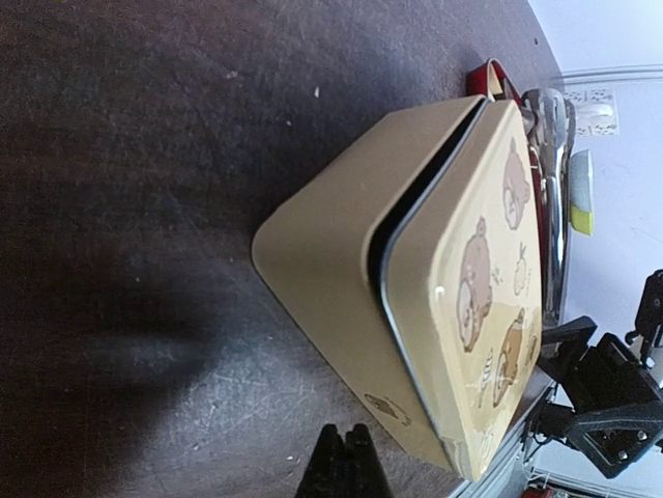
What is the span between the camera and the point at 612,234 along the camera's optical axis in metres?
0.62

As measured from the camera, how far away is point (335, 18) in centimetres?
13.5

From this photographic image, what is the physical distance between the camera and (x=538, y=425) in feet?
1.65

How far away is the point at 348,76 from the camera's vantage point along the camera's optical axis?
14.4cm

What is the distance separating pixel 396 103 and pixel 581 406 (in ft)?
0.93

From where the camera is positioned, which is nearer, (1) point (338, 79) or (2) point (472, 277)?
(2) point (472, 277)

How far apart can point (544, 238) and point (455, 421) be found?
0.925ft

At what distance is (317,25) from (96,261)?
0.13 meters

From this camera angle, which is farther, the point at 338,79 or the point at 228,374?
the point at 338,79

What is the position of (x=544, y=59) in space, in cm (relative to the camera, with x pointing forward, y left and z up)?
(48.1, -36.6, 35.8)

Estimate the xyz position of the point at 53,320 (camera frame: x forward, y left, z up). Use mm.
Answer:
(71, 77, -16)

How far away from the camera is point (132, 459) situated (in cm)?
8.6

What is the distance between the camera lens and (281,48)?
11.7 centimetres

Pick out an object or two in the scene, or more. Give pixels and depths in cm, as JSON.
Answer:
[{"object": "tin", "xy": [414, 291], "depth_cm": 7.6}]

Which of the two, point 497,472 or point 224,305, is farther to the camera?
point 497,472

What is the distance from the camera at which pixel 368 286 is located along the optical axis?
0.270 ft

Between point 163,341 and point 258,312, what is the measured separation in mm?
36

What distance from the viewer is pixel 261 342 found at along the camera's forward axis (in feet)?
0.40
